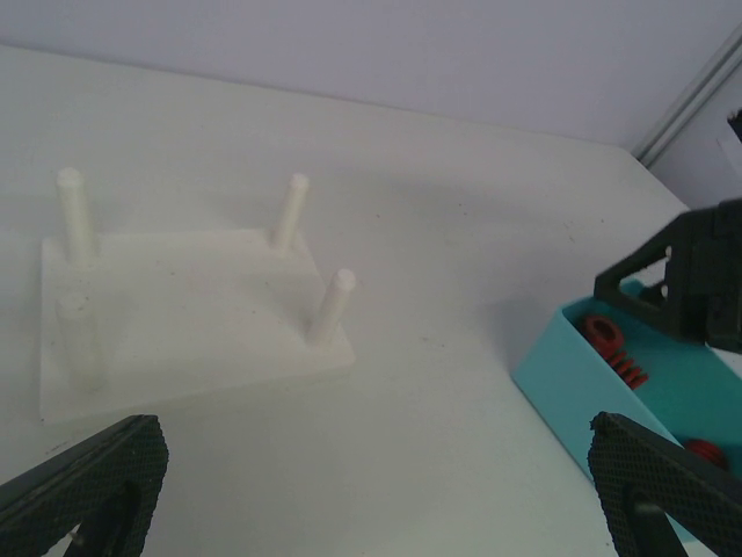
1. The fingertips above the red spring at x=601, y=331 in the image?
No
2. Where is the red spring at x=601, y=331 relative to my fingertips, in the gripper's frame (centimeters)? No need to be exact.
16 cm to the right, 9 cm down, 19 cm forward
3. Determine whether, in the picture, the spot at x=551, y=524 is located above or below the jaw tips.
Below
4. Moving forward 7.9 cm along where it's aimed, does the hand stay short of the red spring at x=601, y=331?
Yes
